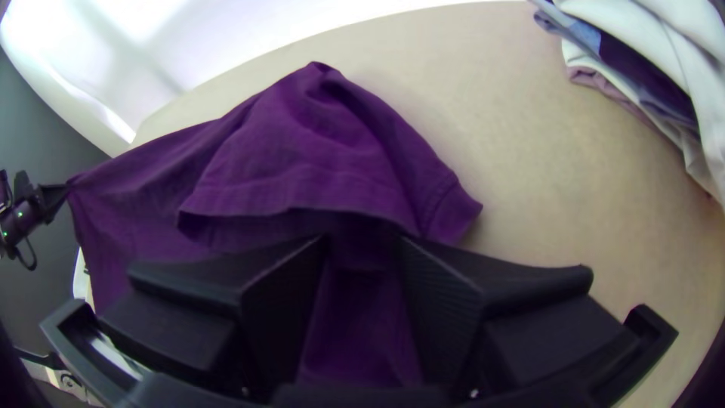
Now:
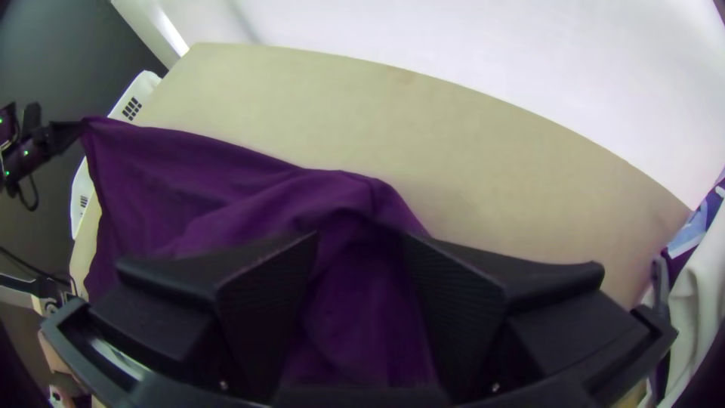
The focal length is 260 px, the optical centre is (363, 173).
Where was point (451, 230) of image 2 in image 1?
hidden
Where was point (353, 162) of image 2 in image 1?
hidden
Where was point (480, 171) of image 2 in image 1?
[342, 59]
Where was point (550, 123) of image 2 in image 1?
[397, 10]
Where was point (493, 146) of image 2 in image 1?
[350, 42]
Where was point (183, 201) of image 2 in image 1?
[138, 193]
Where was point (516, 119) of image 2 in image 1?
[366, 21]
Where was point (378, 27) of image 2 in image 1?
[267, 34]
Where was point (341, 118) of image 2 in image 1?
[242, 89]
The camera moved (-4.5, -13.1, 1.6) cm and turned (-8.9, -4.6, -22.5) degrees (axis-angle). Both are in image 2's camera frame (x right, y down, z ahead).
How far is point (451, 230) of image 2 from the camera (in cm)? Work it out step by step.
Match in image 1: hidden, so can't triangulate
Estimated depth ≈ 17.2 cm
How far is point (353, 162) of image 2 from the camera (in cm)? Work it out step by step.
Match in image 1: hidden, so can't triangulate
Estimated depth ≈ 21.8 cm
